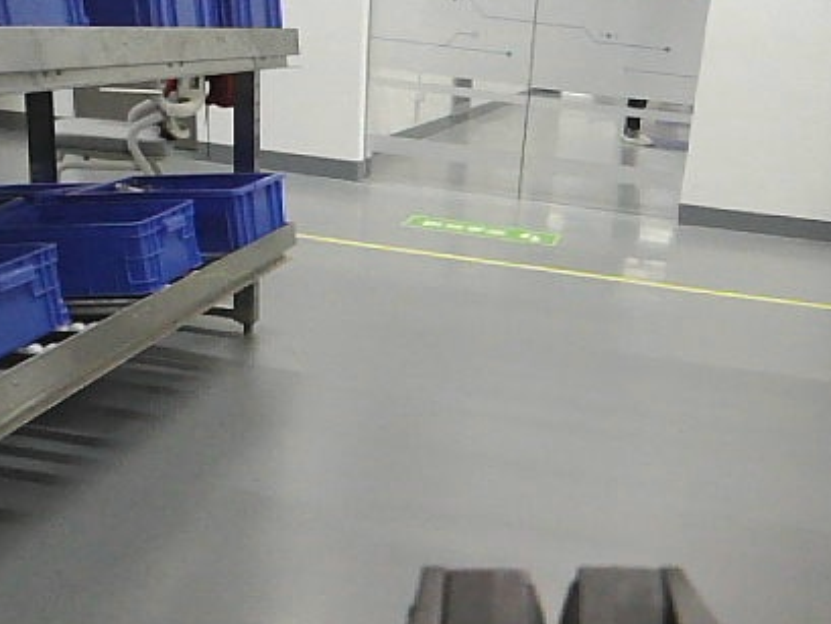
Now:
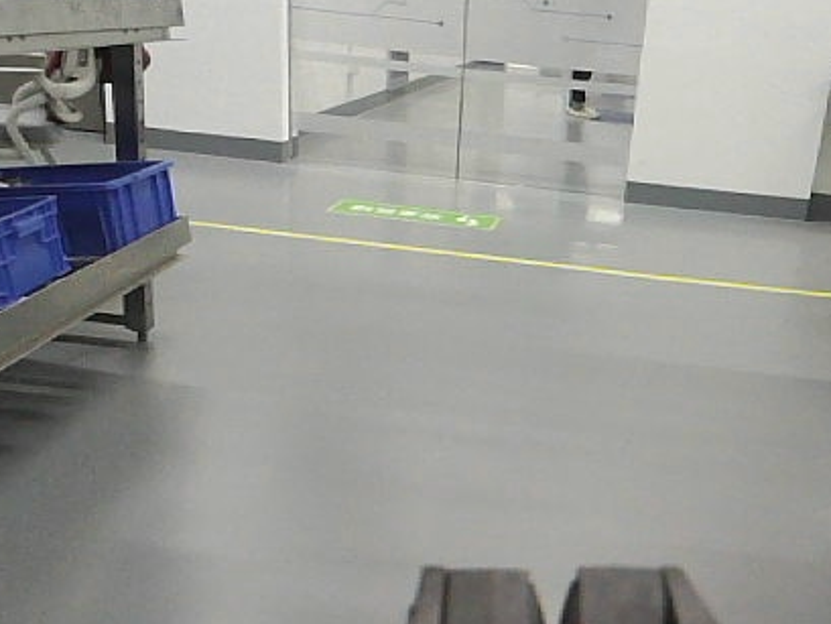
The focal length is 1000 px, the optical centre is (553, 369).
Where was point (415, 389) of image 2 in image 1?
[489, 380]
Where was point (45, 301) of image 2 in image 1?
[184, 289]
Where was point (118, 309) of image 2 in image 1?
[230, 305]
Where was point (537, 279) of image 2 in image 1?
[596, 290]
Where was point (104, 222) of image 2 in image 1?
[230, 224]
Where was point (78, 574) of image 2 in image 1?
[214, 515]
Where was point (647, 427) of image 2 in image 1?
[698, 420]
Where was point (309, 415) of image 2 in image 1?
[397, 399]
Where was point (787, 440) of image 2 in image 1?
[826, 435]
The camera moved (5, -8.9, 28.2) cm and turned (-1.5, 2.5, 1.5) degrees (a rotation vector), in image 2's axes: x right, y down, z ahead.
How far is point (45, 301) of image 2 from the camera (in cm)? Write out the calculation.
Same point in image 1: (184, 289)
Lens distortion: small
With the camera's turn undone = (184, 289) rotated by (1.5, -2.5, -1.5) degrees = (130, 271)
Shift in x = 130 - 45 = 85 px
Pixels from centre = 130 - 553 = -423 px
Depth = (focal length * move right - pixels from centre * move ahead) / shift = (1000 * 5 - (-423) * 28.2) / 85 = (5000 - (-11928.6)) / 85 = 16928.6 / 85 = 199.2 cm
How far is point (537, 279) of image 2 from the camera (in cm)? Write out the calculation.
Same point in image 1: (596, 290)
Lens distortion: small
With the camera's turn undone = (596, 290) rotated by (1.5, -2.5, -1.5) degrees = (550, 263)
Shift in y = 263 - 279 = -16 px
Pixels from centre = 263 - 369 = -106 px
Depth = (focal length * move down - pixels from centre * move ahead) / shift = (1000 * (-8.9) - (-106) * 28.2) / (-16) = (-8900 - (-2989.2)) / (-16) = -5910.8 / (-16) = 369.4 cm
